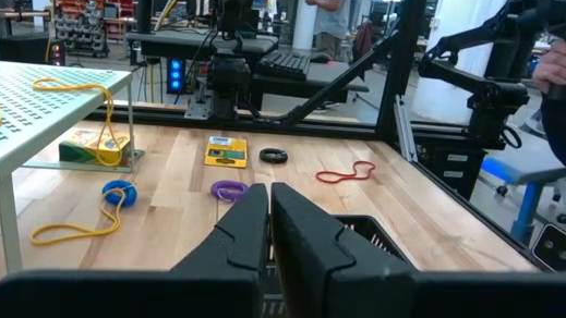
Operator: How far past the fingertips, in the pointing direction, is the purple coil? Roughly is fine.
Robot: 35 cm
Operator: Measured only along the gripper's pointing direction, how far away from the fingertips is the basket seen at (274,305)? Roughly is fine.
Robot: 11 cm
Operator: Which side would I find the purple coil on relative to my fingers, left or right?
Robot: Left
Operator: Say whether the arm needs to shift left or right to align with the basket seen at (274,305).
Robot: Right
Operator: wrist cam says up or down from the gripper axis for the basket seen at (274,305)?
Robot: Down
